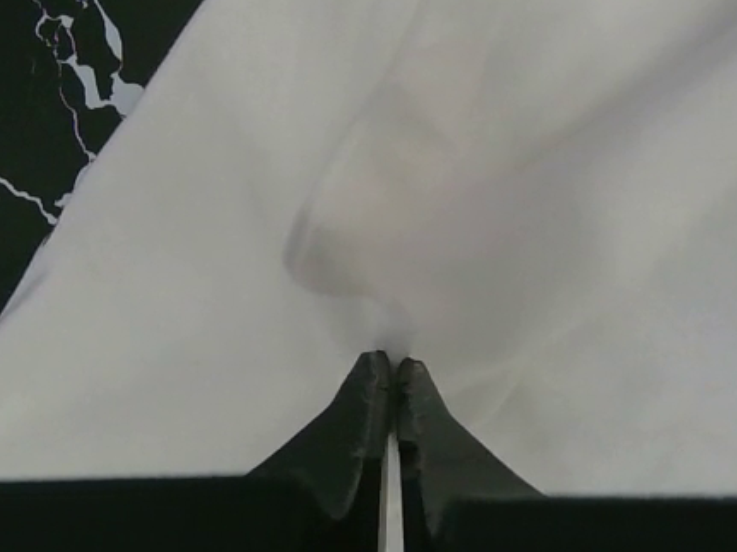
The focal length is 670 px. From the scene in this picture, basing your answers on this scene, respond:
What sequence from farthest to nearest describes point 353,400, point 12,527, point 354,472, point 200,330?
1. point 200,330
2. point 353,400
3. point 354,472
4. point 12,527

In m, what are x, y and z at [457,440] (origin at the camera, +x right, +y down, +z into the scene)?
(0.013, 0.024, 0.097)

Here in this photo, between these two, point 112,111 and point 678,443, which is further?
point 112,111

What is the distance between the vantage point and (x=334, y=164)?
0.570 ft

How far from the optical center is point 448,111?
0.546ft

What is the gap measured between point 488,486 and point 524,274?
3.48 inches

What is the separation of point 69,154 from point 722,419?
202 mm

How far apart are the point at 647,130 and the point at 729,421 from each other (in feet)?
0.24

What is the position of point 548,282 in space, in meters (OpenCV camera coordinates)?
(0.044, 0.002, 0.160)

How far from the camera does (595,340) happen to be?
16.5 centimetres

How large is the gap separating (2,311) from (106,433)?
51mm

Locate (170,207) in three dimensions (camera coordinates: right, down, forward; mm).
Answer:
(-56, -19, 192)

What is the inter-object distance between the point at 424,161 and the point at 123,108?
0.322ft

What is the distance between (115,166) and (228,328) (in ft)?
0.18

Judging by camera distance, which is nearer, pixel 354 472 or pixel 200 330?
pixel 354 472

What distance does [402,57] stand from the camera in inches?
6.64

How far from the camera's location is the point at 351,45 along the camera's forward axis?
174mm

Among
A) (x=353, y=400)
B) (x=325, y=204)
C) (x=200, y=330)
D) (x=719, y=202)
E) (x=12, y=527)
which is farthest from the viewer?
(x=200, y=330)

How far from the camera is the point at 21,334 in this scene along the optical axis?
8.09 inches

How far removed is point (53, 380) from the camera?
207 millimetres

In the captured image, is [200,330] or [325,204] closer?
[325,204]

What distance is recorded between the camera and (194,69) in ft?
0.61

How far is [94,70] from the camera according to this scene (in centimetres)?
20.8
